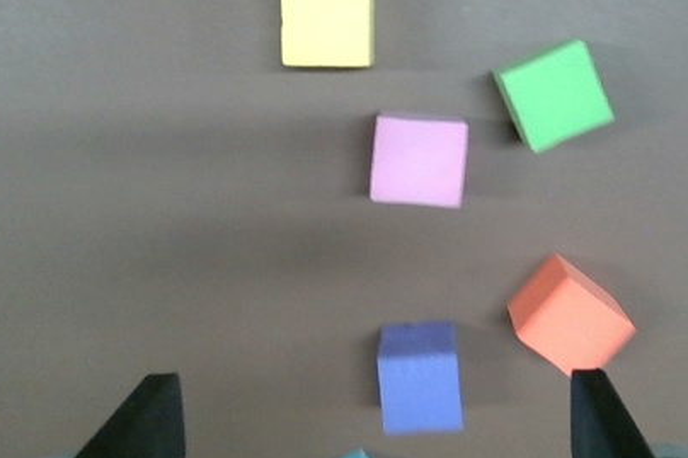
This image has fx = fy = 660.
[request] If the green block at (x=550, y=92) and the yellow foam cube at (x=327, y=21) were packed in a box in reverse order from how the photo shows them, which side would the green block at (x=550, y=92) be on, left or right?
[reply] left
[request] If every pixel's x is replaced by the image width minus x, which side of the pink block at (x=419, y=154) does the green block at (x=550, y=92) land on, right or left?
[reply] left
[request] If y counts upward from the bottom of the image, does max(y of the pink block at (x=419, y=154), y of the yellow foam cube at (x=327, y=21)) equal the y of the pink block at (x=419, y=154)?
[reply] no
